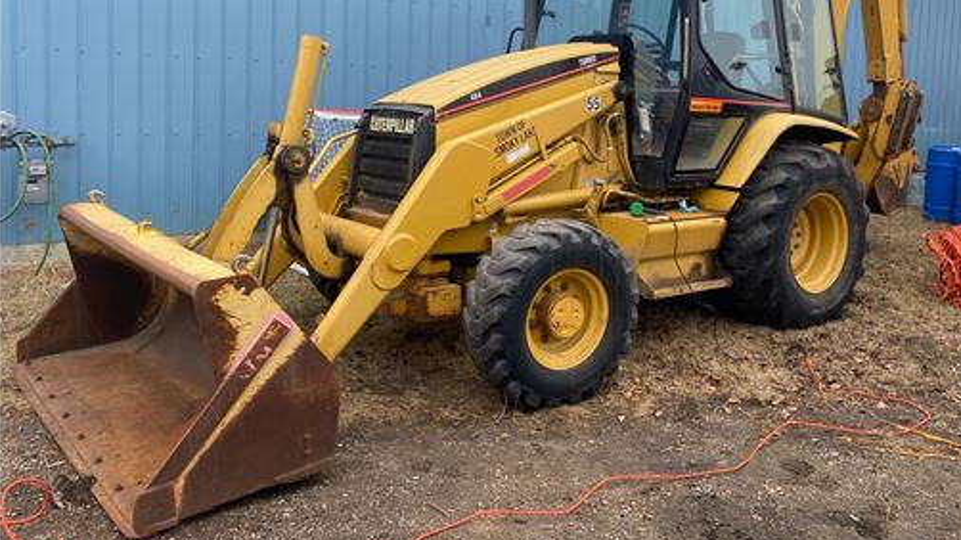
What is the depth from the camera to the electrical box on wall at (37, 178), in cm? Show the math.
Edge pixels: (35, 158), (35, 203)
Actual size across the view ≈ 30.6 cm
Size in pixels = 203 - 158 = 45 px
Focal length ≈ 910 px
Depth = focal length * actual size / size in pixels = 910 * 30.6 / 45 = 618.8 cm
